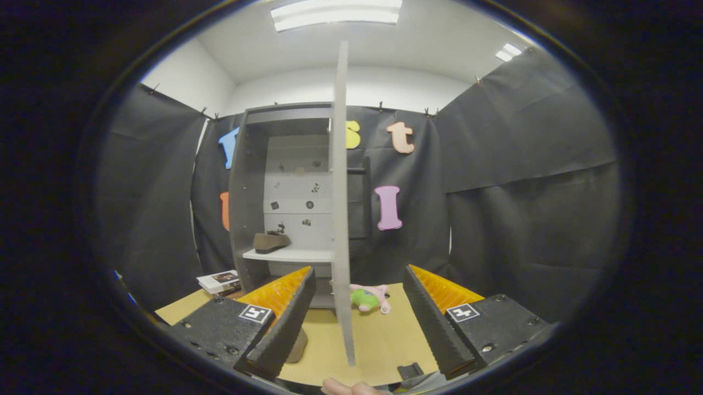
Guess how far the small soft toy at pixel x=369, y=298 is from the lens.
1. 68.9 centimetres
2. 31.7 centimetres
1.
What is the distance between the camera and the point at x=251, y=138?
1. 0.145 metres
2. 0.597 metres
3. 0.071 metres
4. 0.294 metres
2.
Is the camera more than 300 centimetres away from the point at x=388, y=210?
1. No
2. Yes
1.
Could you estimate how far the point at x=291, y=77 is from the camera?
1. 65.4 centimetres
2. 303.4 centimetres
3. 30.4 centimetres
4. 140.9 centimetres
4.
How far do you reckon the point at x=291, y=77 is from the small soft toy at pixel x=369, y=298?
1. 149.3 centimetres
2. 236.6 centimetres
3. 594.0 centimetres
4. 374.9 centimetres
2.
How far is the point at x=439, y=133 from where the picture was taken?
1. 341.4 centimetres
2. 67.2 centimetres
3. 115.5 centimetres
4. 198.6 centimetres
3.
